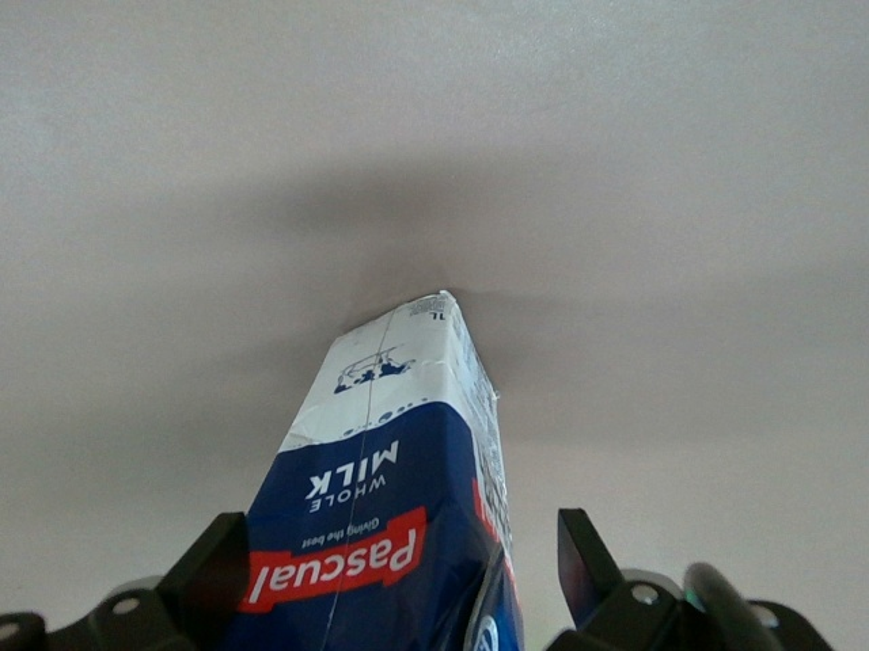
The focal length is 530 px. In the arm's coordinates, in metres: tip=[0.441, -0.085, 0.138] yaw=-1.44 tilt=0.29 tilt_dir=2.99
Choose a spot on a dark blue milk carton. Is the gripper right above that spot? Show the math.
Dark blue milk carton: at (378, 525)
Where the gripper would land: (436, 338)
Offset right in the picture ≈ -0.004 m
Offset up in the picture ≈ 0.016 m (as if seen from straight overhead; perspective puts the point's pixel below the landing spot)
Picture right, in the arm's axes = (cos(yaw), sin(yaw)) = (cos(-1.44), sin(-1.44)) = (0.130, -0.991)
Picture up, in the arm's axes = (-sin(yaw), cos(yaw)) = (0.991, 0.130)
Move = offset right · picture right + offset up · picture up = -0.004 · (0.130, -0.991) + 0.016 · (0.991, 0.130) = (0.015, 0.006) m
Target = tip + move = (0.441, -0.085) + (0.015, 0.006) = (0.456, -0.079) m
Distance to move = √(0.015² + 0.006²) = 0.016 m
Lined up (within 0.02 m)? 0.016 < 0.02, so yes
